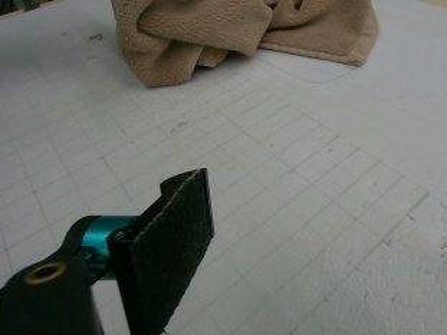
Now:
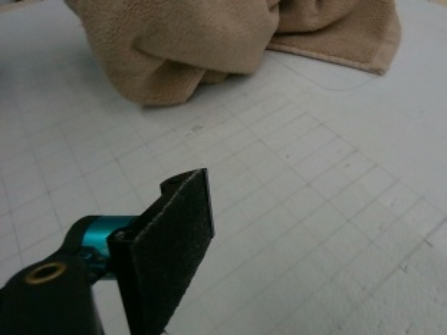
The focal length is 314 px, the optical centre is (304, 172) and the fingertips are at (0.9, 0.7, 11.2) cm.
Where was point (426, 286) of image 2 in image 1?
[409, 257]
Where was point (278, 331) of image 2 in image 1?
[266, 307]
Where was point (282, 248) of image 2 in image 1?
[268, 230]
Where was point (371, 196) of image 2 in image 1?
[354, 177]
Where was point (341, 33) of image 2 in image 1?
[320, 29]
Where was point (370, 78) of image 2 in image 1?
[348, 70]
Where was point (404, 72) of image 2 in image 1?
[382, 63]
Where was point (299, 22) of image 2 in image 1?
[279, 19]
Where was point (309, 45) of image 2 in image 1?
[289, 41]
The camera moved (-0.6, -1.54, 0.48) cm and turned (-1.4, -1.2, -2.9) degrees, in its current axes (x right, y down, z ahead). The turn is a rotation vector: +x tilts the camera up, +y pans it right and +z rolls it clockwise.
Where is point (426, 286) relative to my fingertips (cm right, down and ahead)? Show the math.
Same point in image 1: (409, 257)
Lens distortion: small
Without the rotation = (409, 257) rotated by (1.4, 1.2, 2.9) degrees = (411, 255)
Parallax in y = 255 - 286 = -31 px
Pixels from centre = 255 - 172 = 83 px
Depth = (focal length * move down - pixels from centre * move ahead) / parallax = (314 * (-1.54) - 83 * 0.48) / (-31) = (-483.56 - 39.84) / (-31) = -523.4 / (-31) = 16.9 cm
Right of the camera = (x - centre x) * depth / focal length = (426 - 304) * 16.9 / 314 = 6.6 cm
Down from the camera = (y - centre y) * depth / focal length = (286 - 172) * 16.9 / 314 = 6.1 cm
Offset = (right, down, depth) - fingertips = (6.6, 6.1, 16.9) - (0.9, 0.7, 11.2) = (5.7, 5.4, 5.7) cm
Would the fingertips close on that exact spot? no
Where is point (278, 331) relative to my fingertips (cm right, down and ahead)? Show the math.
Same point in image 1: (266, 307)
Lens distortion: small
Without the rotation = (266, 307) rotated by (1.4, 1.2, 2.9) degrees = (267, 296)
Parallax in y = 296 - 331 = -35 px
Pixels from centre = 296 - 172 = 124 px
Depth = (focal length * move down - pixels from centre * move ahead) / parallax = (314 * (-1.54) - 124 * 0.48) / (-35) = (-483.56 - 59.52) / (-35) = -543.08 / (-35) = 15.5 cm
Right of the camera = (x - centre x) * depth / focal length = (278 - 304) * 15.5 / 314 = -1.3 cm
Down from the camera = (y - centre y) * depth / focal length = (331 - 172) * 15.5 / 314 = 7.8 cm
Offset = (right, down, depth) - fingertips = (-1.3, 7.8, 15.5) - (0.9, 0.7, 11.2) = (-2.2, 7.1, 4.3) cm
Would the fingertips close on that exact spot? no
